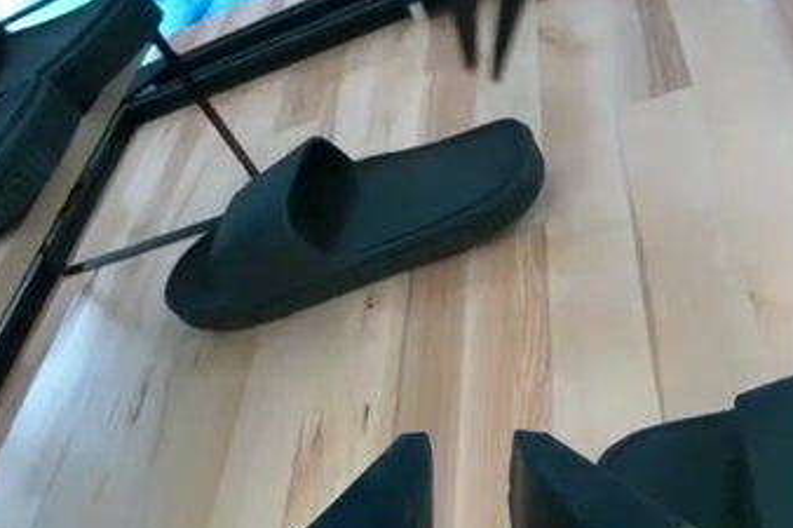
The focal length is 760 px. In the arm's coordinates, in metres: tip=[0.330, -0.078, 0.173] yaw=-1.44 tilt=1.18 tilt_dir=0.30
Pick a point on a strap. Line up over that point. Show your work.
Strap: at (285, 217)
Going straight down, the gripper lands: below the picture
Error right in the picture ~ -0.132 m
Error up in the picture ~ 0.286 m
Picture right, in the arm's axes = (cos(yaw), sin(yaw)) = (cos(-1.44), sin(-1.44)) = (0.130, -0.991)
Picture up, in the arm's axes = (-sin(yaw), cos(yaw)) = (0.991, 0.130)
Move = error right * picture right + error up * picture up = -0.132 * (0.130, -0.991) + 0.286 * (0.991, 0.130) = (0.266, 0.168) m
Target = tip + move = (0.330, -0.078) + (0.266, 0.168) = (0.596, 0.090) m
Distance to move = sqrt(0.266**2 + 0.168**2) = 0.315 m
Lined up already (within 0.02 m)? 0.315 >= 0.02, so no
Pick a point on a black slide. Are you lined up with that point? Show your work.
Black slide: at (336, 221)
Going straight down, the gripper lands: below the picture
Error right in the picture ~ -0.114 m
Error up in the picture ~ 0.305 m
Picture right, in the arm's axes = (cos(yaw), sin(yaw)) = (cos(-1.44), sin(-1.44)) = (0.130, -0.991)
Picture up, in the arm's axes = (-sin(yaw), cos(yaw)) = (0.991, 0.130)
Move = error right * picture right + error up * picture up = -0.114 * (0.130, -0.991) + 0.305 * (0.991, 0.130) = (0.287, 0.153) m
Target = tip + move = (0.330, -0.078) + (0.287, 0.153) = (0.617, 0.075) m
Distance to move = sqrt(0.287**2 + 0.153**2) = 0.325 m
Lined up (within 0.02 m)? 0.325 >= 0.02, so no
